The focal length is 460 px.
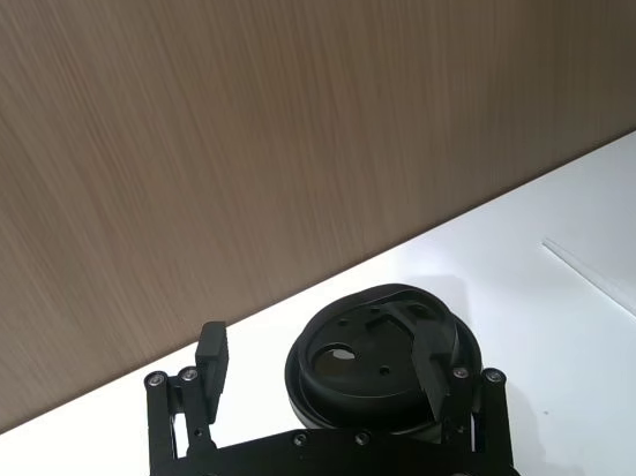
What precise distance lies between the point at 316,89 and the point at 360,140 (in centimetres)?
6.5

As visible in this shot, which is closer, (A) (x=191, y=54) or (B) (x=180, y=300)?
(A) (x=191, y=54)

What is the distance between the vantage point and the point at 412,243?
480 millimetres

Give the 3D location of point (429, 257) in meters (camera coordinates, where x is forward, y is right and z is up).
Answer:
(0.451, 0.110, -0.019)

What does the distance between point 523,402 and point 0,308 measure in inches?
14.48

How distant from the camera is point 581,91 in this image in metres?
0.531

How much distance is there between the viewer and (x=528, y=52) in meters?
0.472

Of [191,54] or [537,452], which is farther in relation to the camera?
[191,54]

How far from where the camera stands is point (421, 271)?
1.422 ft

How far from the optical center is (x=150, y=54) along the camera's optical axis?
1.027ft

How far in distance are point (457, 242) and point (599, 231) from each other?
5.04 inches

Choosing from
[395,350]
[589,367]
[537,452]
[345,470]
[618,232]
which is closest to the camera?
[345,470]

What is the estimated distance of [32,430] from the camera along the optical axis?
358 millimetres

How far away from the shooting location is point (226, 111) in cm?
35.2

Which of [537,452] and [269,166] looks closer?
[537,452]

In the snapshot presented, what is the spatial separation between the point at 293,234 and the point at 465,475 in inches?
12.64

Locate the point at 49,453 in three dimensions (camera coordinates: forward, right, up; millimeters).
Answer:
(334, -204, -164)

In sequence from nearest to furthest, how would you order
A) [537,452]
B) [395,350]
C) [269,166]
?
[395,350] < [537,452] < [269,166]

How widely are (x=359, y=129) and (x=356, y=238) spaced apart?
107mm

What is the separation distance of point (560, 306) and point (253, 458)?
12.35 inches

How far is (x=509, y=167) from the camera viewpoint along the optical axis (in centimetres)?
52.3

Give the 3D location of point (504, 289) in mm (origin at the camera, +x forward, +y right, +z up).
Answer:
(383, 156, -44)

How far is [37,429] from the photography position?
0.357m
